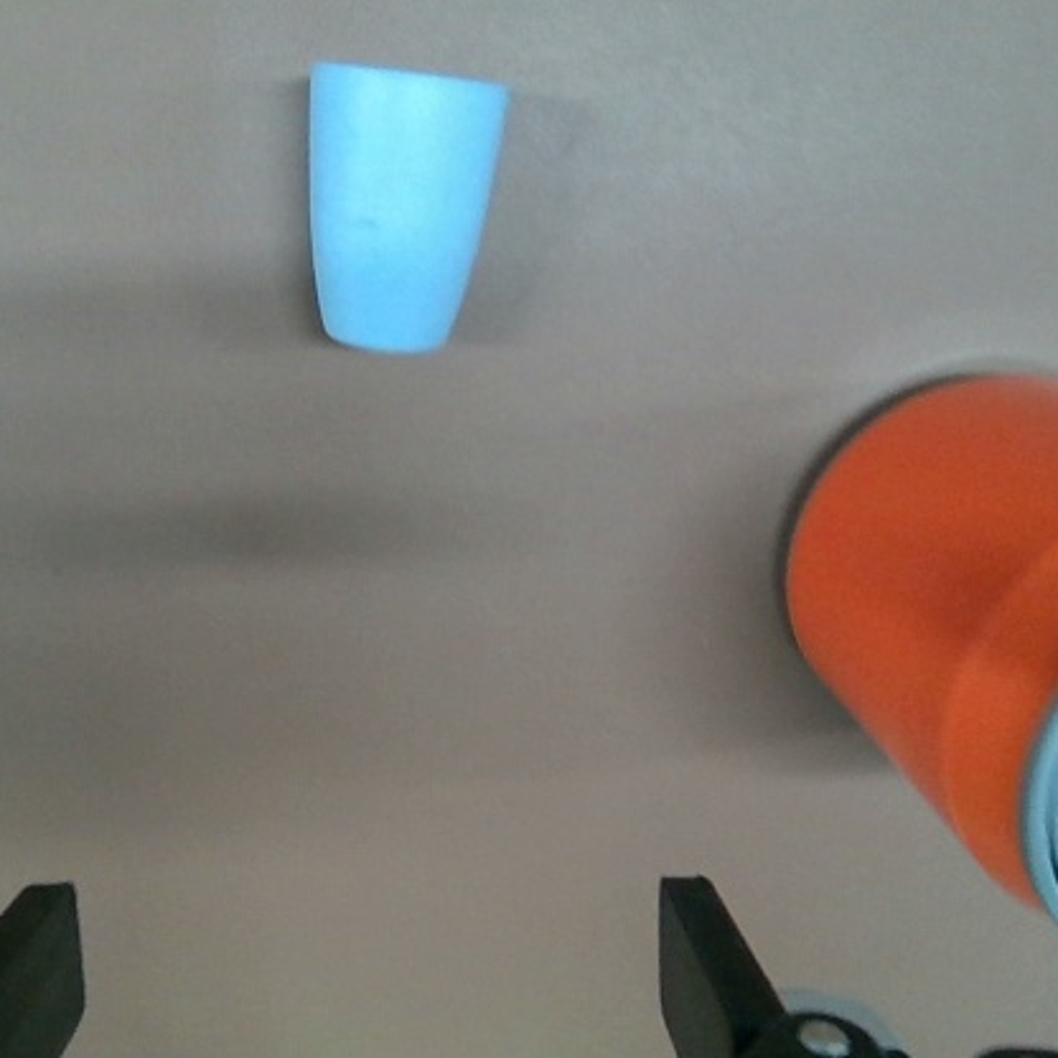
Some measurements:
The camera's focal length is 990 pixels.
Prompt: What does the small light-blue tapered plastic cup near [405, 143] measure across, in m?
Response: 0.069 m

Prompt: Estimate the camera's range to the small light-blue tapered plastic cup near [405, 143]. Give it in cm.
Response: 35.6 cm

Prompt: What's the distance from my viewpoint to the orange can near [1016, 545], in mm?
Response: 331 mm

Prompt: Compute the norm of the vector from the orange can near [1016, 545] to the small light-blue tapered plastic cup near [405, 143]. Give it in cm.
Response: 25.5 cm

